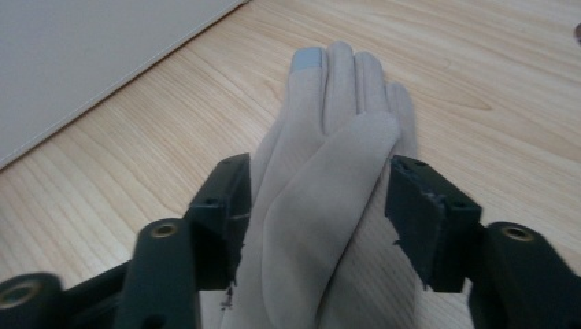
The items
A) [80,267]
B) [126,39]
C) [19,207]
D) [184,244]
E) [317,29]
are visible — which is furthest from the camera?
[317,29]

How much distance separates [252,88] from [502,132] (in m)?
0.148

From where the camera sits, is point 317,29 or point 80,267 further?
point 317,29

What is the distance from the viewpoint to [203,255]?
0.248 feet

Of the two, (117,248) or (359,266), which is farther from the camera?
(117,248)

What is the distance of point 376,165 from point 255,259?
0.226ft

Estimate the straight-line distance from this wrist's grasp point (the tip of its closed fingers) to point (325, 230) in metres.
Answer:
0.026

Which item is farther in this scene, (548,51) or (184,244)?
(548,51)

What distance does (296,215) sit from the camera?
0.425 ft

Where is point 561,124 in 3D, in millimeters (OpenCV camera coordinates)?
(148, -22, 161)

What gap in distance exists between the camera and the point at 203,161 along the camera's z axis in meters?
0.167

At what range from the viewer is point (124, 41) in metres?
0.189

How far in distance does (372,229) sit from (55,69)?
192mm

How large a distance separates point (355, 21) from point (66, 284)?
0.241m

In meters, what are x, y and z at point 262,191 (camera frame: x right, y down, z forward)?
(-0.014, 0.014, 0.151)

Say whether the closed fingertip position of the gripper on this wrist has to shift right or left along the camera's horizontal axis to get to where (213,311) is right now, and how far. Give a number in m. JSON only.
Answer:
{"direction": "left", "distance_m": 0.035}

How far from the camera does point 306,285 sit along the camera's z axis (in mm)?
111

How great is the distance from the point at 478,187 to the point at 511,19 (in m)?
0.148

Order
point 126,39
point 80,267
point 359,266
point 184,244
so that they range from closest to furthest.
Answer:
point 184,244 → point 359,266 → point 80,267 → point 126,39

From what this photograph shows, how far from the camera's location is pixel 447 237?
70 millimetres

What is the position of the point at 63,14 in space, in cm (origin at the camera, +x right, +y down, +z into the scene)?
(-12.1, -8.0, 15.8)

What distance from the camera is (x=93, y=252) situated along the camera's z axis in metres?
0.143

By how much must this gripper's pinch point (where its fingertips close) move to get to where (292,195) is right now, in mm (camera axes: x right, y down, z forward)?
(-8, 7, 22)

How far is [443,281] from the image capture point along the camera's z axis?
0.246 ft

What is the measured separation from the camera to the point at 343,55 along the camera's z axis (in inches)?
7.42

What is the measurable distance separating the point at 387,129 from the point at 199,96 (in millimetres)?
122

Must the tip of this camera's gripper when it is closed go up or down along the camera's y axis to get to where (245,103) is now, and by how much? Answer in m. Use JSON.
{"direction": "up", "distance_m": 0.045}
